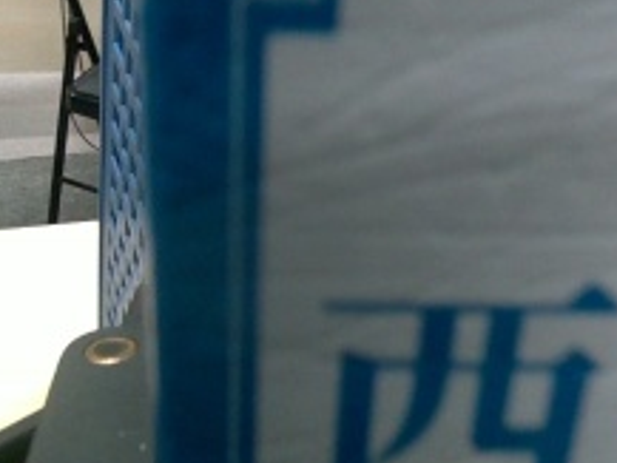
Input: In terms of distance to the camera, which is greater: the spot at pixel column 78, row 35 or the spot at pixel column 553, row 245?
Output: The spot at pixel column 78, row 35.
Input: Compute the depth of the spot at pixel column 81, row 208 in camera coordinates. Round it.
Output: 1.5 m.
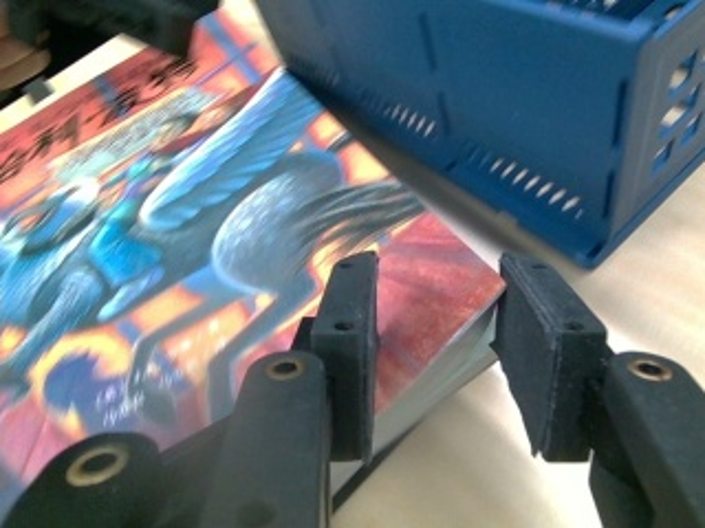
Input: In terms of distance to the camera, which is greater: the spot at pixel column 653, row 328 or the spot at pixel column 120, row 375?
Output: The spot at pixel column 653, row 328.
